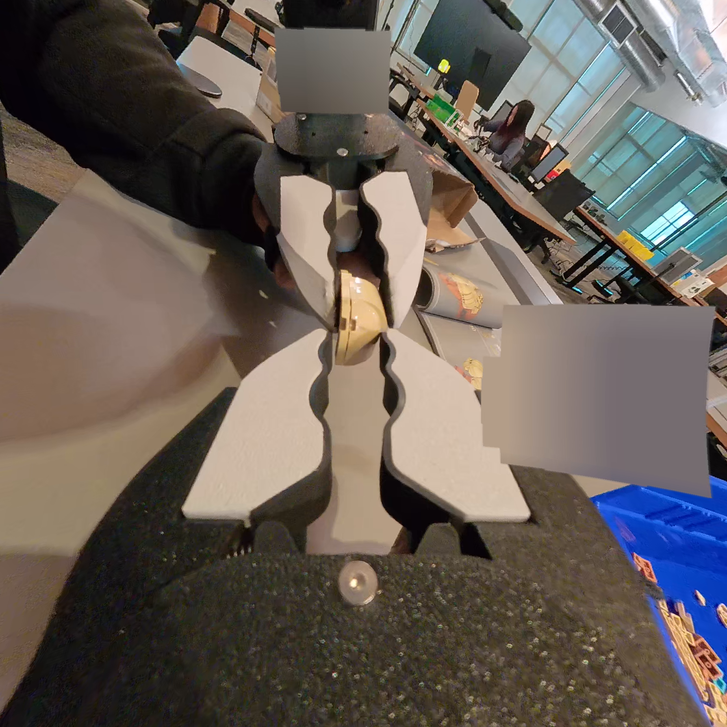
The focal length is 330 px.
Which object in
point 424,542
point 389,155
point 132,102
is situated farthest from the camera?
point 132,102

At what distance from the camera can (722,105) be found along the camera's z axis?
193.50 inches

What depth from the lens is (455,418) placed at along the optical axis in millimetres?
87

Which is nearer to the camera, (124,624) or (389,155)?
(124,624)

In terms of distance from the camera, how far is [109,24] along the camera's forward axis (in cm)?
22.2

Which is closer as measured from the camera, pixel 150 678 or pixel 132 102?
pixel 150 678

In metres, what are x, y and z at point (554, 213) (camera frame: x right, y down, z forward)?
(1.675, -1.320, 2.873)

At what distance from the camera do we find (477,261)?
1.886 ft

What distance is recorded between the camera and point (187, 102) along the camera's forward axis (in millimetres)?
238

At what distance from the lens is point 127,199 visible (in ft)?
0.811

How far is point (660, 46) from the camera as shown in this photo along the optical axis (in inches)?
177.17

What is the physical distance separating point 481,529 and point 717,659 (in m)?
0.351

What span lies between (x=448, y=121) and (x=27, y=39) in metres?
3.845

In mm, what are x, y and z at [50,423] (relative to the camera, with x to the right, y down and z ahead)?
(-138, 26, 142)

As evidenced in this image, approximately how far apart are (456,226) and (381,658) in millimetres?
667

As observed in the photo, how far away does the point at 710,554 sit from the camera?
0.964 feet

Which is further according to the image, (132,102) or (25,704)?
(132,102)

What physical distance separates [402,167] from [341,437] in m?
0.165

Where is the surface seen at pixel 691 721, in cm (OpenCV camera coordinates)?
(4.1, 4.5, 4.3)

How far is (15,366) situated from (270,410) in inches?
5.91

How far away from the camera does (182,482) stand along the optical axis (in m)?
0.068

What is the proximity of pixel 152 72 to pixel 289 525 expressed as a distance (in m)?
0.325

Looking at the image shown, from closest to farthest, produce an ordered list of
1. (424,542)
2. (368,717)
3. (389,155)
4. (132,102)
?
1. (368,717)
2. (424,542)
3. (389,155)
4. (132,102)
